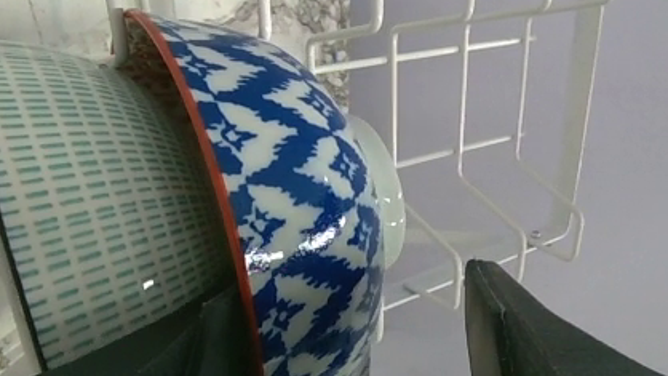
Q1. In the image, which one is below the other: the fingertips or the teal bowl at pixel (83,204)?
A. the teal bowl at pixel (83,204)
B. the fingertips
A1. B. the fingertips

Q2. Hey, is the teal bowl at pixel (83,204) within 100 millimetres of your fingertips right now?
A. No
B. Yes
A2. B. Yes

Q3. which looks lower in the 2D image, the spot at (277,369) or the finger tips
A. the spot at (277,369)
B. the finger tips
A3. A. the spot at (277,369)

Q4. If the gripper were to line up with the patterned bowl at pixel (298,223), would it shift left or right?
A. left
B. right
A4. A. left

